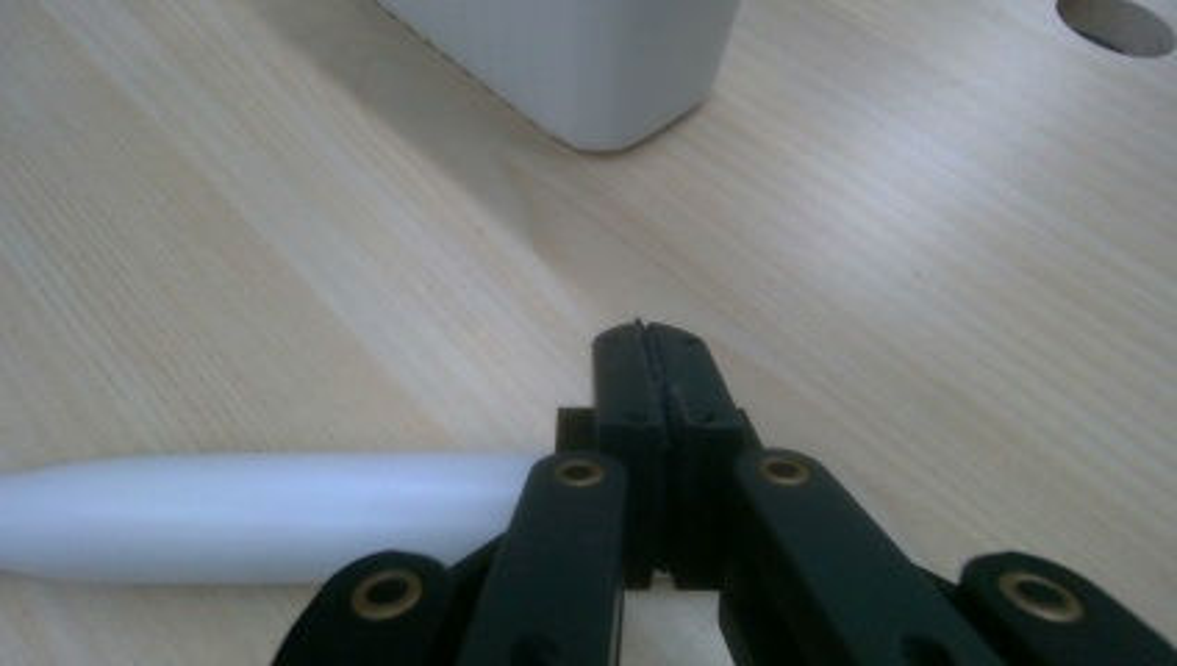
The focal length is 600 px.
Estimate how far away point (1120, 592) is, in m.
0.14
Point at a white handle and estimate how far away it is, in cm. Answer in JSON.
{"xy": [226, 517], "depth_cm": 11.2}
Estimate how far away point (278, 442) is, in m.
0.14
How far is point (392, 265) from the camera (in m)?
0.17
